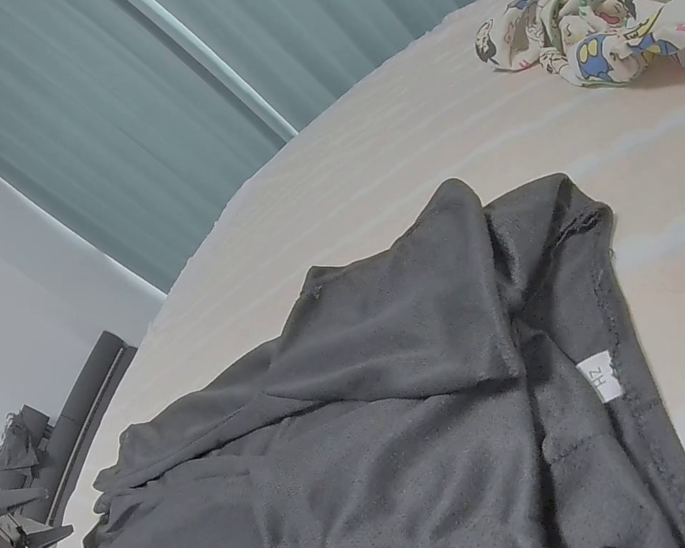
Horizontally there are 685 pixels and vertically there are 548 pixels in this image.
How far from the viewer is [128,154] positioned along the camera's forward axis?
1.924 metres

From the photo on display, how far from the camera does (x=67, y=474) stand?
159.0 cm

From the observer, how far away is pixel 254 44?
148.1 centimetres

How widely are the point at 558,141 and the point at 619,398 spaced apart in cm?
17.5

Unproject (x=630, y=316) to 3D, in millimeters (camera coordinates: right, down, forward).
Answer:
(101, 10, 108)

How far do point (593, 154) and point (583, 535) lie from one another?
7.48 inches

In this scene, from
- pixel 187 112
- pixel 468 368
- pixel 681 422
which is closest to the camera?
pixel 681 422

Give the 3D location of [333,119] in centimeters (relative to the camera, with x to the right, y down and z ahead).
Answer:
(-2.8, -38.6, 94.3)

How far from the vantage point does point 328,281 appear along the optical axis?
23.7cm

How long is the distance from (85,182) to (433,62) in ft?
7.150

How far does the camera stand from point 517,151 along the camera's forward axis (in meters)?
0.232

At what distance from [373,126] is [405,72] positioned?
0.865 feet

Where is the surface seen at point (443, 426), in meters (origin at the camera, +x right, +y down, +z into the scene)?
(0.036, 0.054, 0.122)

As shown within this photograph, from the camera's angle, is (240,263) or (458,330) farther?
(240,263)

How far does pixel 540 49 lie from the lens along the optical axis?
0.303 meters

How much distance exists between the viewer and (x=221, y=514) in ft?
0.654

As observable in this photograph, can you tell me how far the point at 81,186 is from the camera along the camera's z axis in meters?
2.062

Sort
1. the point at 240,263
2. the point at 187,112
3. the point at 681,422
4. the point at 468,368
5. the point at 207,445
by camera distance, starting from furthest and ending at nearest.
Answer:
the point at 187,112
the point at 240,263
the point at 207,445
the point at 468,368
the point at 681,422

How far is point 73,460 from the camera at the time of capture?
1650 mm

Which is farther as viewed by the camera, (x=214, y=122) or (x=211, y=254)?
(x=214, y=122)

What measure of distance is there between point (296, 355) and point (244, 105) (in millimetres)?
1713

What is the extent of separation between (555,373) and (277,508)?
0.453ft

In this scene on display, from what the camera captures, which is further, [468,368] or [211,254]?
[211,254]
